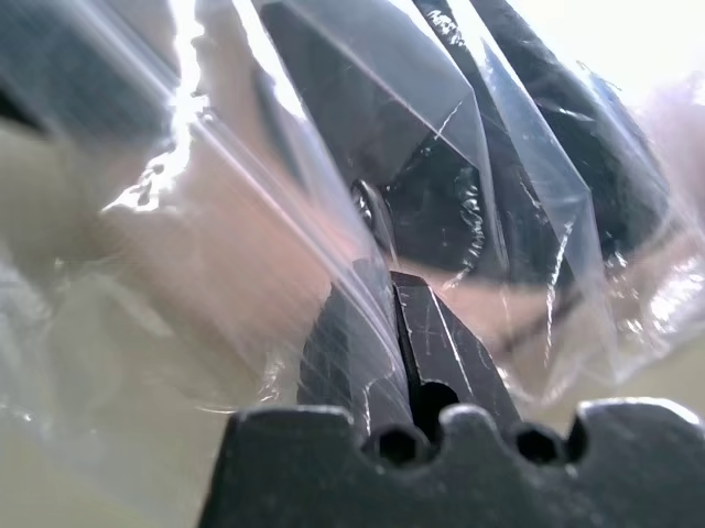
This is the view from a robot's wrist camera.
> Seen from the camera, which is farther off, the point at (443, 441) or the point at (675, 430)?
The point at (443, 441).
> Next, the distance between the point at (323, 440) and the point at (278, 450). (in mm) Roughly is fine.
8 mm.
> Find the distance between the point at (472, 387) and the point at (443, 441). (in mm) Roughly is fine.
10 mm.
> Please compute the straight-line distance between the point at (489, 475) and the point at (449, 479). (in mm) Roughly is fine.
6 mm.
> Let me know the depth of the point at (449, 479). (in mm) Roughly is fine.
63 mm.
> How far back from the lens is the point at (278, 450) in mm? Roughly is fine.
62 mm.
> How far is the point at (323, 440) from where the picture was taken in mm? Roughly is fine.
66 mm.
